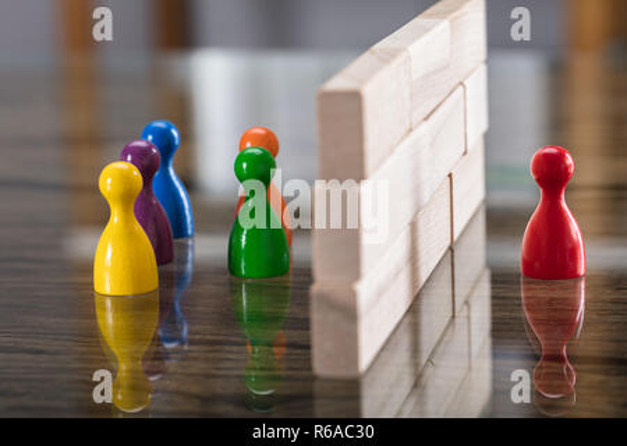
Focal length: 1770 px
### How much is the distance from the yellow pawn figurine at pixel (123, 237) to the purple pawn figurine at pixel (149, 201)?
roughly 2.5cm

### Find the real distance, not the image one, between the green pawn figurine at pixel (257, 222) and the wooden block at pixel (378, 294).
roughly 5.6cm

### What distance separates the red pawn figurine at pixel (552, 222) from the camera?
roughly 34.6cm

### Any idea how wide the orange pawn figurine at pixel (272, 191) is?
roughly 1.2cm

### How long is the yellow pawn figurine at pixel (123, 237) in actual size?
roughly 2.6cm

### i need the depth for the yellow pawn figurine at pixel (123, 237)
roughly 34.2cm

